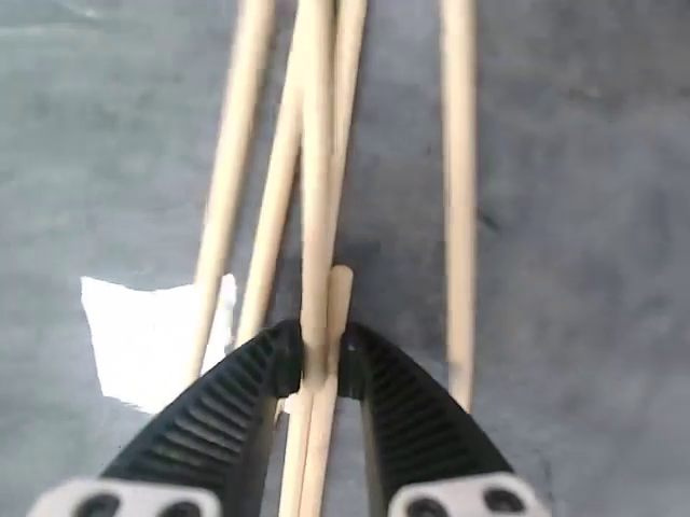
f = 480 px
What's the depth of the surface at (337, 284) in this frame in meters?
0.116m
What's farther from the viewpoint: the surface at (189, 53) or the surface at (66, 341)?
The surface at (66, 341)
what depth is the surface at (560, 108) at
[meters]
0.104m
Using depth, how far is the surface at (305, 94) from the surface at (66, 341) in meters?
0.087m
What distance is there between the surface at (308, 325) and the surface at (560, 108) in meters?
0.074m
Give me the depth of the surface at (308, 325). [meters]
0.116m
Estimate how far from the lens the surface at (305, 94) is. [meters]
0.104m
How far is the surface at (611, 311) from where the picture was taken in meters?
0.115m
